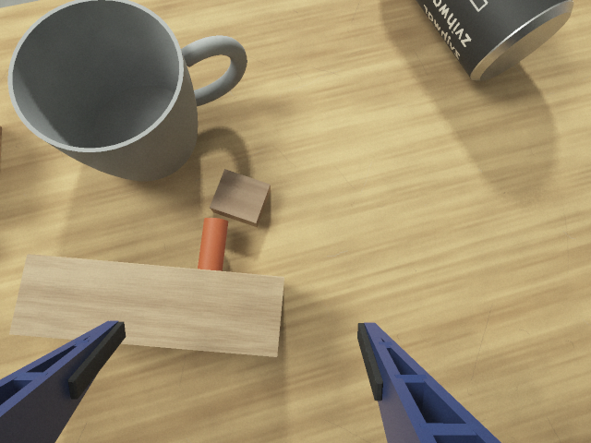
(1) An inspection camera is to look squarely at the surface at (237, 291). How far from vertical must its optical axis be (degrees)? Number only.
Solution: 0
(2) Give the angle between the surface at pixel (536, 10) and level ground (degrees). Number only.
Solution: 16
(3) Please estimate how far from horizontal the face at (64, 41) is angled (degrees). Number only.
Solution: 88
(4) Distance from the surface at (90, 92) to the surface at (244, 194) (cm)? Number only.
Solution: 11.8
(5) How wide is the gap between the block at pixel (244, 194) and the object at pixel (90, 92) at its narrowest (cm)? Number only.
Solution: 2.5
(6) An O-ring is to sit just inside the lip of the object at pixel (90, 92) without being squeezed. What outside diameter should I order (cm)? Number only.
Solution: 8.0
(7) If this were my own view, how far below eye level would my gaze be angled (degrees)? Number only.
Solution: 79
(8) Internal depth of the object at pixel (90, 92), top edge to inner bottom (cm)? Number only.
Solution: 6.9
